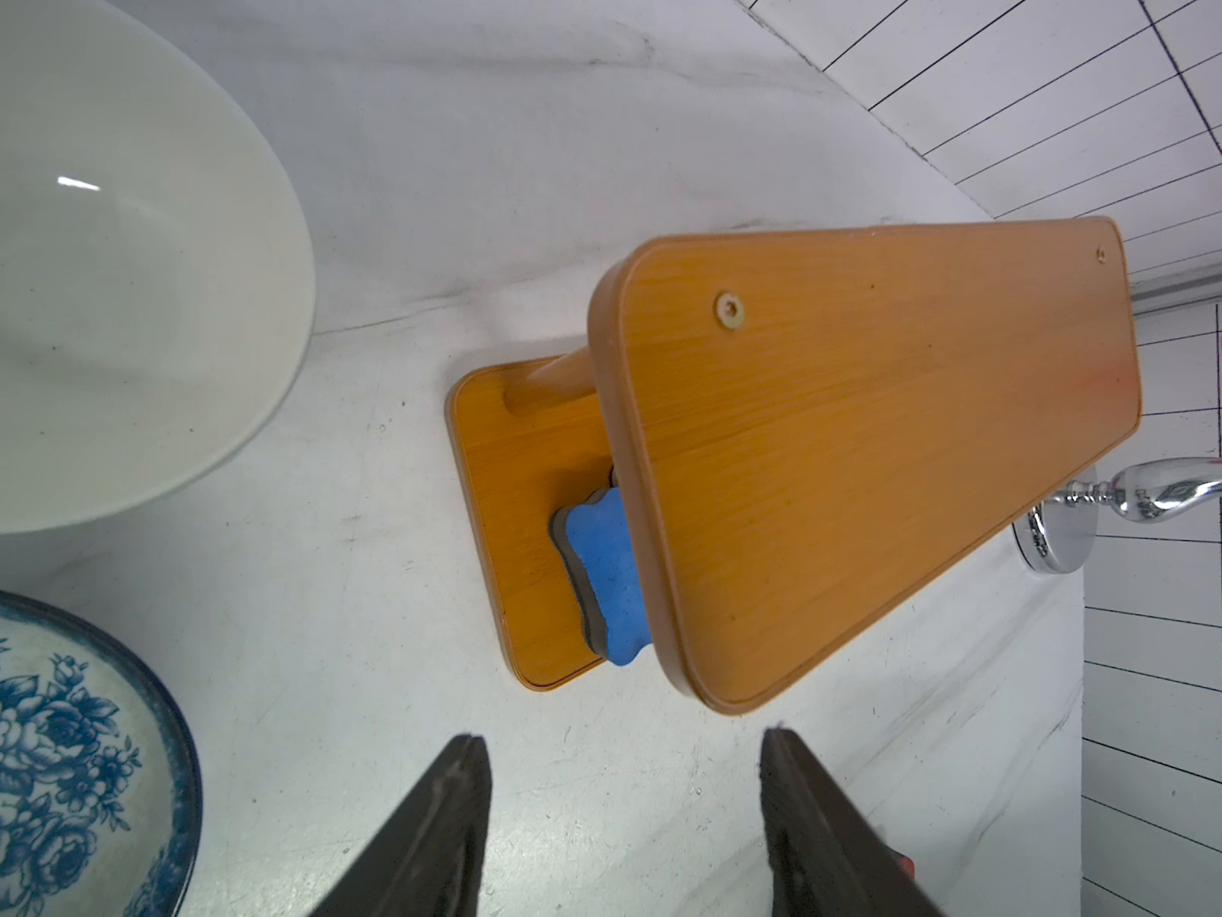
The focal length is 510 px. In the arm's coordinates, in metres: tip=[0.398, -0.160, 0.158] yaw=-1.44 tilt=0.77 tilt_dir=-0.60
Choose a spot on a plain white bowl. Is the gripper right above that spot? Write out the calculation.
Plain white bowl: pixel (83, 265)
Spot straight below the gripper: (427, 615)
Error right in the image ≈ -0.107 m
Error up in the image ≈ 0.113 m
Image right, in the arm's axes = (cos(yaw), sin(yaw)) = (cos(-1.44), sin(-1.44)) = (0.130, -0.991)
Image up, in the arm's axes = (-sin(yaw), cos(yaw)) = (0.991, 0.130)
Move = error right · image right + error up · image up = -0.107 · (0.130, -0.991) + 0.113 · (0.991, 0.130) = (0.098, 0.121) m
Goal = tip + move = (0.398, -0.160) + (0.098, 0.121) = (0.496, -0.039) m
Distance to move = √(0.098² + 0.121²) = 0.156 m
Lined up (within 0.02 m)? 0.156 ≥ 0.02, so no
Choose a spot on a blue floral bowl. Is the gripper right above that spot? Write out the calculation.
Blue floral bowl: pixel (27, 797)
Spot straight below the gripper: (427, 615)
Error right in the image ≈ -0.111 m
Error up in the image ≈ -0.035 m
Image right, in the arm's axes = (cos(yaw), sin(yaw)) = (cos(-1.44), sin(-1.44)) = (0.130, -0.991)
Image up, in the arm's axes = (-sin(yaw), cos(yaw)) = (0.991, 0.130)
Move = error right · image right + error up · image up = -0.111 · (0.130, -0.991) + (-0.035) · (0.991, 0.130) = (-0.049, 0.105) m
Goal = tip + move = (0.398, -0.160) + (-0.049, 0.105) = (0.349, -0.055) m
Distance to move = √((-0.049)² + 0.105²) = 0.116 m
Lined up (within 0.02 m)? 0.116 ≥ 0.02, so no
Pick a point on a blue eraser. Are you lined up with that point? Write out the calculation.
Blue eraser: pixel (593, 536)
Spot straight below the gripper: (427, 615)
Error right in the image ≈ 0.061 m
Error up in the image ≈ 0.029 m
Image right, in the arm's axes = (cos(yaw), sin(yaw)) = (cos(-1.44), sin(-1.44)) = (0.130, -0.991)
Image up, in the arm's axes = (-sin(yaw), cos(yaw)) = (0.991, 0.130)
Move = error right · image right + error up · image up = 0.061 · (0.130, -0.991) + 0.029 · (0.991, 0.130) = (0.037, -0.057) m
Goal = tip + move = (0.398, -0.160) + (0.037, -0.057) = (0.435, -0.217) m
Distance to move = √(0.037² + (-0.057)²) = 0.068 m
Lined up (within 0.02 m)? 0.068 ≥ 0.02, so no
